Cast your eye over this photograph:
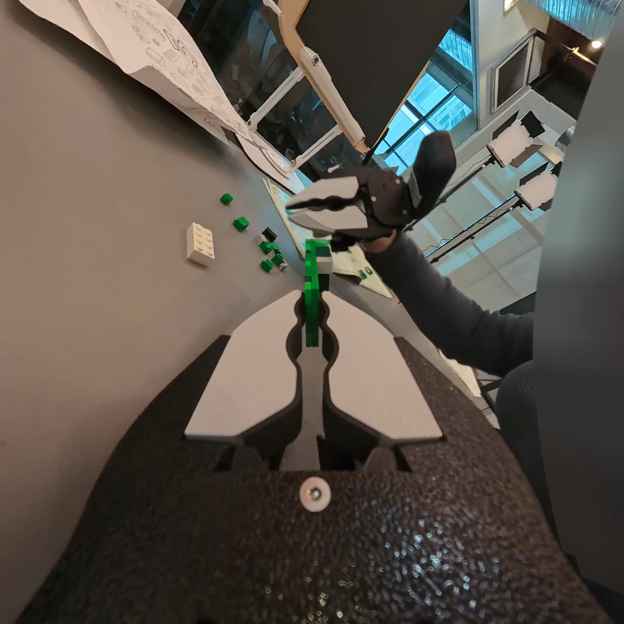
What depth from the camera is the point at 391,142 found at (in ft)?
16.264

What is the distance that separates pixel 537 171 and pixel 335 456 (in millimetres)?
2673

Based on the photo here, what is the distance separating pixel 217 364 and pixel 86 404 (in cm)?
6.2

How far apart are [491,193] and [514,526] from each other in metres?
5.240

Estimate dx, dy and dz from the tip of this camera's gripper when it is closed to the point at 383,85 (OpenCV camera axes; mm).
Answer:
(141, -437, 372)

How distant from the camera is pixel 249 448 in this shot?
6.0cm

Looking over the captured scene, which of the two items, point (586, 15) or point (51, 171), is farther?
point (586, 15)

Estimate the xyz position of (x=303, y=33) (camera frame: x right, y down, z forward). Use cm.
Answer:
(-1.3, -39.8, 37.5)

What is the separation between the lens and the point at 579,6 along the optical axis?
6.751 feet

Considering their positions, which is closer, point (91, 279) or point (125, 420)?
point (125, 420)

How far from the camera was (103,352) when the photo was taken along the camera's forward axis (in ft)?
0.378

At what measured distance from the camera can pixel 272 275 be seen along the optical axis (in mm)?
274

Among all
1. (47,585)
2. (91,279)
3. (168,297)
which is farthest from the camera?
(168,297)

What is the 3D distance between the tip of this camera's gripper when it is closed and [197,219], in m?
0.148

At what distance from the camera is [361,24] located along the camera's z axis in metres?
0.415

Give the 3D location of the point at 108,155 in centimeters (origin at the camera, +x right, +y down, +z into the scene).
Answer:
(-14.6, -11.2, 18.8)

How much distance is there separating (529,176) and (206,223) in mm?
2597

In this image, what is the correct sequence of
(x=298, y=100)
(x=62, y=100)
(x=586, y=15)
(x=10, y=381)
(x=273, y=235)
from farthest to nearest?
(x=298, y=100) → (x=586, y=15) → (x=273, y=235) → (x=62, y=100) → (x=10, y=381)

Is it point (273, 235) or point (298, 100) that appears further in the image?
point (298, 100)

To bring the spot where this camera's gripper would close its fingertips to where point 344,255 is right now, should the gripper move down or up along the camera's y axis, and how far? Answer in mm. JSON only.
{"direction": "up", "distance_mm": 101}

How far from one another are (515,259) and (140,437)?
490.9 cm

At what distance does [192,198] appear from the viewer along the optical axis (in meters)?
0.240

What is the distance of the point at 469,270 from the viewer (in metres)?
4.155

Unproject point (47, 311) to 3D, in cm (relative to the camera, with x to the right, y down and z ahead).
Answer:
(-10.9, 0.0, 10.8)

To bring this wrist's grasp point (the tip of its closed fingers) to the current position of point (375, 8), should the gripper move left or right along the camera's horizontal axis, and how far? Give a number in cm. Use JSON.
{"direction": "right", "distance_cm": 10.0}

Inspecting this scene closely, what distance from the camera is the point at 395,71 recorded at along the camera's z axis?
51.2 cm

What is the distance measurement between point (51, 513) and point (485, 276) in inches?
190.83
